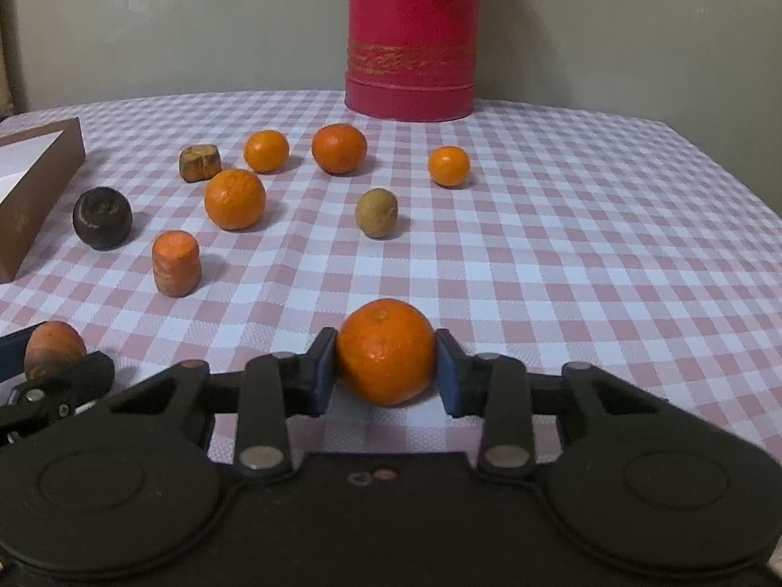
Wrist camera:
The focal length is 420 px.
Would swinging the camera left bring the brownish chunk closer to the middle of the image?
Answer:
yes
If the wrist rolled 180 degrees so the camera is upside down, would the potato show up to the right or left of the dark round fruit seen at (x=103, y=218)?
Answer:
left
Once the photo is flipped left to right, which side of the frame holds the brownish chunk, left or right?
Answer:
right
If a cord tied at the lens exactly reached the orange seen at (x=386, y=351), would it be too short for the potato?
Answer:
yes
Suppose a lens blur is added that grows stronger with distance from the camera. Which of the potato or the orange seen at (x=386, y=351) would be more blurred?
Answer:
the potato
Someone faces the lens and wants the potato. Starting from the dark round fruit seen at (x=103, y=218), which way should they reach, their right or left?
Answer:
left
